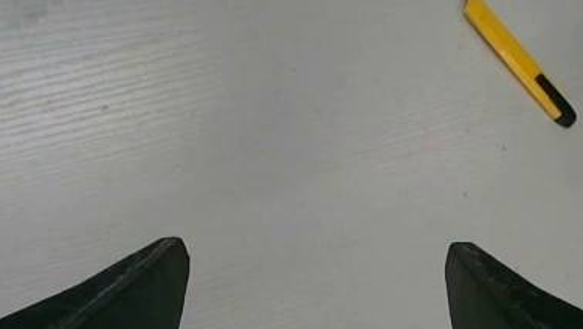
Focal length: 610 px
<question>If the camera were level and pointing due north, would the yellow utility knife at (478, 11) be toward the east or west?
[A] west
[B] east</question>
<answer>B</answer>
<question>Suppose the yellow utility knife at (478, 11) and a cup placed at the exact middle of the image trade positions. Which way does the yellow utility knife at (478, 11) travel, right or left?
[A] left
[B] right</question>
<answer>A</answer>
